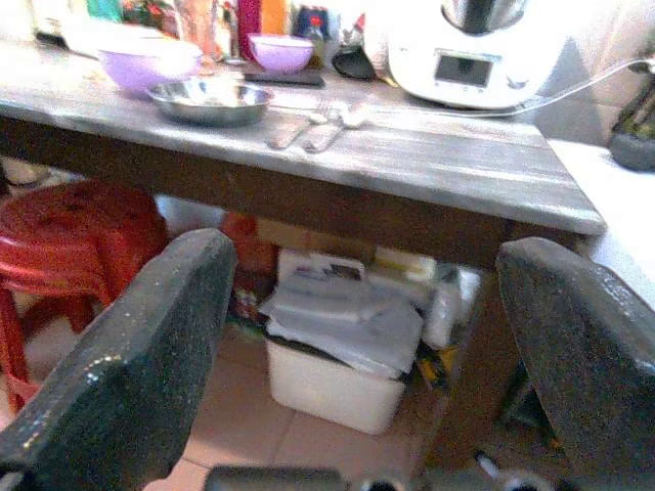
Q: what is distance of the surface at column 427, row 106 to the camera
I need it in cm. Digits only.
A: 73.7
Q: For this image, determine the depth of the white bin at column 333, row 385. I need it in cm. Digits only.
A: 91.0
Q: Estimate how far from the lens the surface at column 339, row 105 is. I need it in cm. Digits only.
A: 67.1
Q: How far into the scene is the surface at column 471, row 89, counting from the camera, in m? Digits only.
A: 0.708
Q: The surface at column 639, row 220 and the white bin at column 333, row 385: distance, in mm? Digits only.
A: 681
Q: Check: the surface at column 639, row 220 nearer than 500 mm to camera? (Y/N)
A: Y
